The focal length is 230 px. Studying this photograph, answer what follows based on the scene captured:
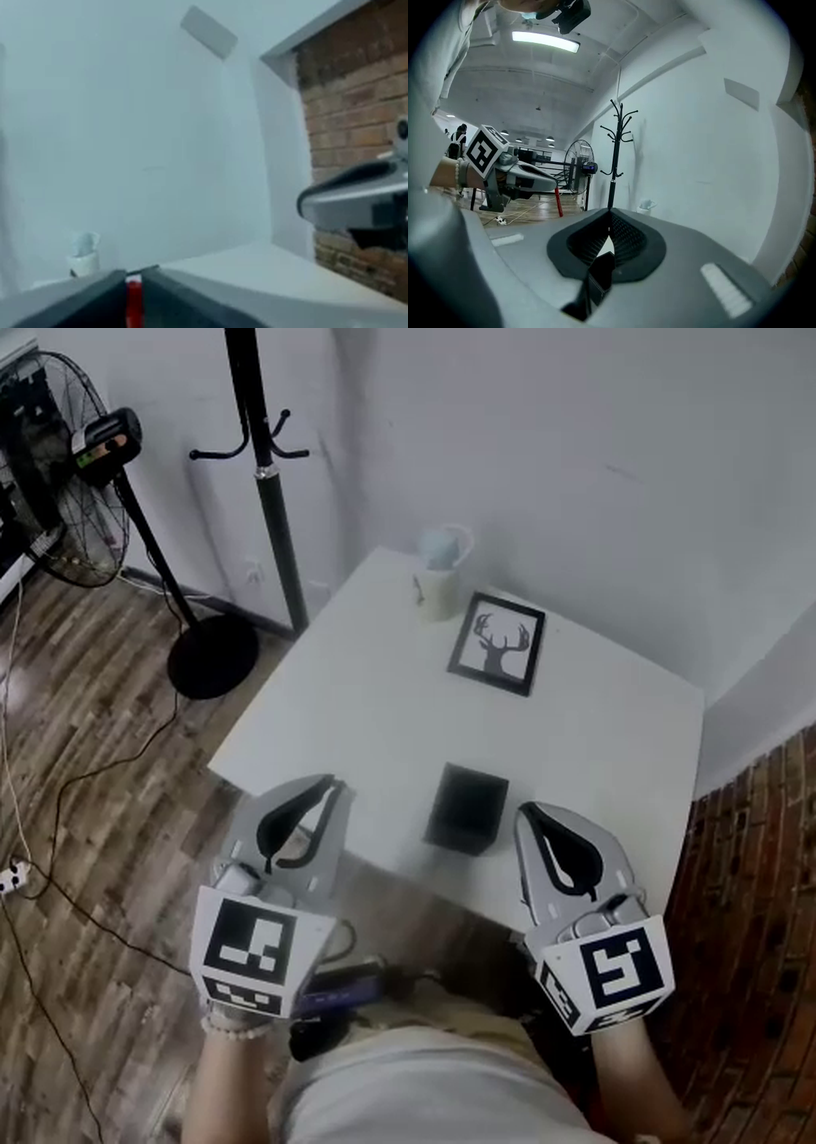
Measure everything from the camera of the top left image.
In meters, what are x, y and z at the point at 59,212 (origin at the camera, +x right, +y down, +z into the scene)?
(-0.471, 0.169, 0.644)

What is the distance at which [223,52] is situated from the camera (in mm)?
881

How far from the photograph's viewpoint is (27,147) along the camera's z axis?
597 mm

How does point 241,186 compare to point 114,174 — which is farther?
point 241,186

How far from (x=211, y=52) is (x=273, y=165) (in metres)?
0.499

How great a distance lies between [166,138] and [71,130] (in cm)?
33.7

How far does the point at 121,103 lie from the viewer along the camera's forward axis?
73.8 centimetres

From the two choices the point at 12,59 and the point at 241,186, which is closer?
the point at 12,59

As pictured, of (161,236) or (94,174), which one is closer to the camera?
(94,174)

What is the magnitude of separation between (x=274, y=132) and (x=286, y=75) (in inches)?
9.18

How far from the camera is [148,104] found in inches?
30.75

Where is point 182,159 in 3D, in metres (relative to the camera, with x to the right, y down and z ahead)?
(-0.075, -0.016, 0.835)

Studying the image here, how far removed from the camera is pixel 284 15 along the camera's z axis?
664 millimetres

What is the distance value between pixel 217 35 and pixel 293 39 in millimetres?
271

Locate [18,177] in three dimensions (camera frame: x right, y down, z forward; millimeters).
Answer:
(-602, 50, 583)

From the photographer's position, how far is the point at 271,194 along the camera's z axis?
817 mm

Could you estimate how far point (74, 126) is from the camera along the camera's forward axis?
668 mm

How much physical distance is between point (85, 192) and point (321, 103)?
86.3 cm

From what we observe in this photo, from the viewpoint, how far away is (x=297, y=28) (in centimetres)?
63.9

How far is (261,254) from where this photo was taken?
728 mm

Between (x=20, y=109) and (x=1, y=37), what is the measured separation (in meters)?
0.314
